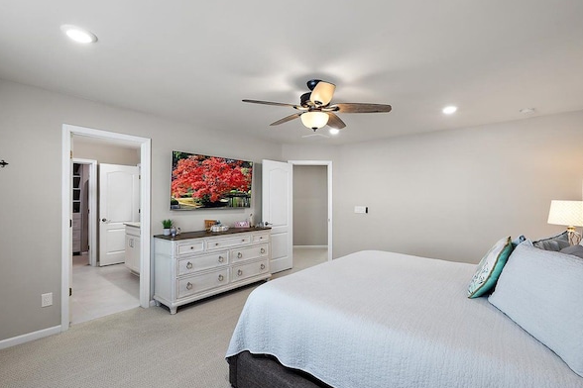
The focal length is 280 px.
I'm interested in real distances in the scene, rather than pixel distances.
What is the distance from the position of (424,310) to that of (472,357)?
17.1 inches

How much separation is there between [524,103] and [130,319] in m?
4.95

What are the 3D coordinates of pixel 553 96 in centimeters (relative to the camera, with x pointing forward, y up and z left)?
(281, 99, -267)

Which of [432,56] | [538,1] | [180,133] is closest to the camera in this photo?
[538,1]

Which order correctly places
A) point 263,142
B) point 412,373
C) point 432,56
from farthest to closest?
point 263,142 → point 432,56 → point 412,373

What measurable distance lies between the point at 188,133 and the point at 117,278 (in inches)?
110

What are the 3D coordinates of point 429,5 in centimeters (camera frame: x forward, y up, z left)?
(153, 103, -76)

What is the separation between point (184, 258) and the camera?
3.32 m

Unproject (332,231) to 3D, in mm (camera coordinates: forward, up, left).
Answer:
(5302, -718, -792)

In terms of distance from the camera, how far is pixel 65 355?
7.75 feet

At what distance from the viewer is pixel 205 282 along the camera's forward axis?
3.51m

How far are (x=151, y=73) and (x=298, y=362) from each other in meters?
2.48

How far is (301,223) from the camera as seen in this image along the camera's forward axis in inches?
306

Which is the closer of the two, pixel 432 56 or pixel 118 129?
pixel 432 56

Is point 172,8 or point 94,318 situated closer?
point 172,8

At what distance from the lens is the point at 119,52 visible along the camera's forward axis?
81.7 inches

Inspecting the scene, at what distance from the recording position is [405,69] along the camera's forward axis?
2.27 metres

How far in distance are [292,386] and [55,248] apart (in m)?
2.74

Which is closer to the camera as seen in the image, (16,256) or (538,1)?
(538,1)

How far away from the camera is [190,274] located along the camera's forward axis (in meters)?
3.37

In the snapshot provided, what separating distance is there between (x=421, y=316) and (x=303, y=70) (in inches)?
76.4

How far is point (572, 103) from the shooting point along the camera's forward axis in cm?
301

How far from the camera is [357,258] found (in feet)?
8.95
